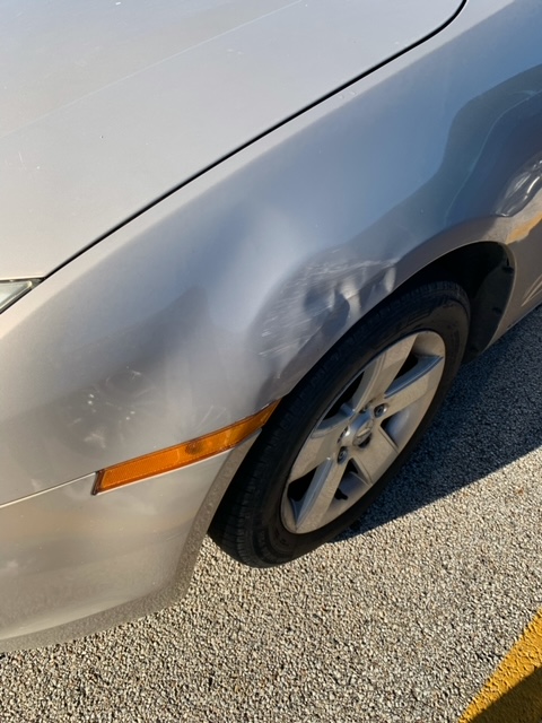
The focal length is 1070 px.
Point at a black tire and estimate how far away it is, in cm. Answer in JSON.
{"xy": [312, 410], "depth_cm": 165.2}
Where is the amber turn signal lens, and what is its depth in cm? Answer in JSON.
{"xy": [181, 454], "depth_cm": 152.4}
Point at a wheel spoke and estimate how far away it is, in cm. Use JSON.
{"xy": [318, 496], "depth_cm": 185.9}
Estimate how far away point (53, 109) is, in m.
1.608
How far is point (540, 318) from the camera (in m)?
2.508
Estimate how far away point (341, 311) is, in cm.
158.2
